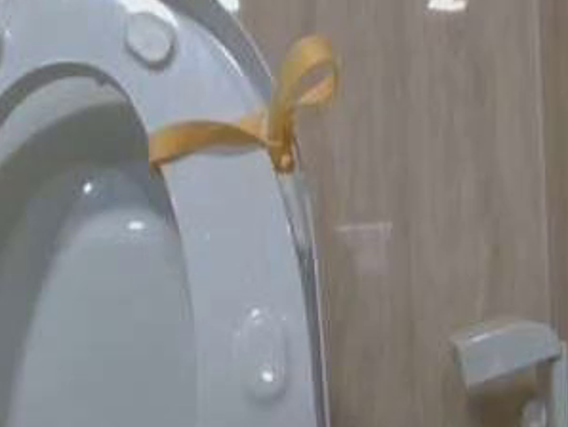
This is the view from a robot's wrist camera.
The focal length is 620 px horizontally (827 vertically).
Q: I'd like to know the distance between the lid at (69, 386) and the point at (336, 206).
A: 0.362 meters
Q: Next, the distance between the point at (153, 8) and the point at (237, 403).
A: 0.254 meters
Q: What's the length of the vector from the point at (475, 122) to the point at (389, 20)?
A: 0.147 meters
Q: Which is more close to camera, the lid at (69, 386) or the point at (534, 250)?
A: The lid at (69, 386)
